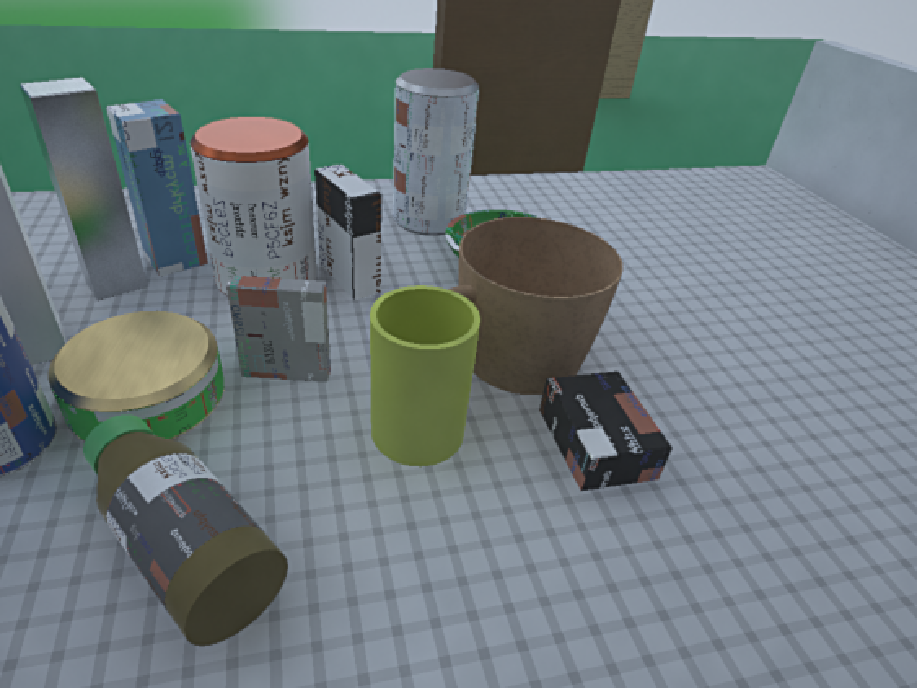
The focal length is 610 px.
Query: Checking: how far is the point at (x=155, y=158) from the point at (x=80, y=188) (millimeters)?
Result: About 51 mm
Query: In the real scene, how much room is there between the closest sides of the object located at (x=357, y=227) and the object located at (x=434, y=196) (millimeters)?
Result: About 69 mm
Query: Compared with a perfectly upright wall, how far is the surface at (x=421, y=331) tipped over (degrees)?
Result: About 0 deg
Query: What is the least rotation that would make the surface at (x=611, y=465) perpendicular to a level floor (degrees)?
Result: About 0 deg
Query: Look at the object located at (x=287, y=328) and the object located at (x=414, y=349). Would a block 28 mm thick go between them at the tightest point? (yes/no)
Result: Yes
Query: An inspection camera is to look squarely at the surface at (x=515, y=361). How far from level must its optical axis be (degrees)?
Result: About 9 deg
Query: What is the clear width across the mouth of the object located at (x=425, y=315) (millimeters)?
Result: About 47 mm
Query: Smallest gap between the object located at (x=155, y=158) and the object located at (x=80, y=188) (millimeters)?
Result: About 11 mm
